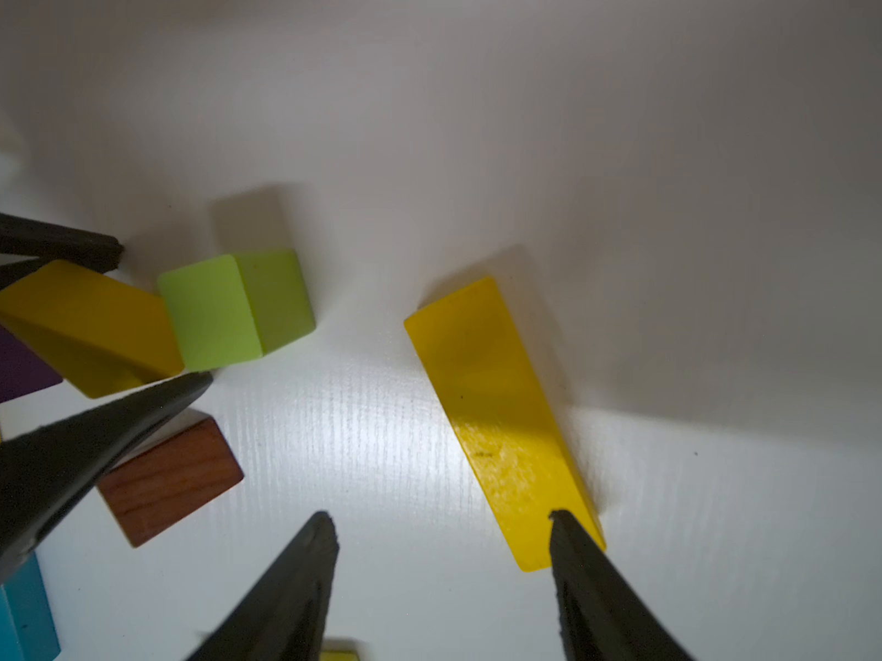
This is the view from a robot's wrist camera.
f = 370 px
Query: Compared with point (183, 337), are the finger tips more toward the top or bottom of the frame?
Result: bottom
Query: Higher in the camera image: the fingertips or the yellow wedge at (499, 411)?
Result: the yellow wedge at (499, 411)
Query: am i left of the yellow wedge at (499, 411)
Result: yes
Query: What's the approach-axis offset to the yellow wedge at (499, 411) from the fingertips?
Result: approximately 28 mm
